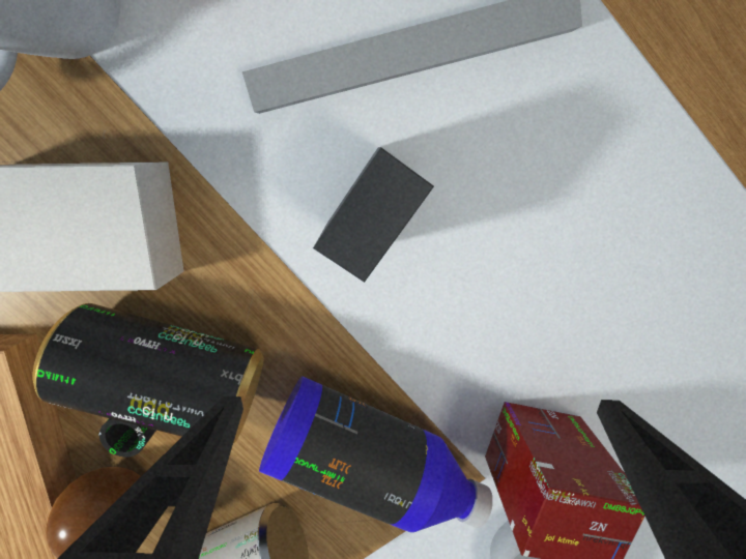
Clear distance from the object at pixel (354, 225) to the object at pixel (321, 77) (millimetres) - 37 millimetres
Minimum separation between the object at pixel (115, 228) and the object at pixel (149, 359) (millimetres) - 13 millimetres
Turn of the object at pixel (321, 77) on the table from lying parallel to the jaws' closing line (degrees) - 14 deg
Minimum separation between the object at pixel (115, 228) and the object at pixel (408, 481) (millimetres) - 108 millimetres
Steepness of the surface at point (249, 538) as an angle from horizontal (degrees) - 68 deg
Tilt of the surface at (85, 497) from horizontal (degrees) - 65 deg
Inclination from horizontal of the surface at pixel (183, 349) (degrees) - 68 deg
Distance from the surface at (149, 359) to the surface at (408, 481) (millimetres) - 178 millimetres
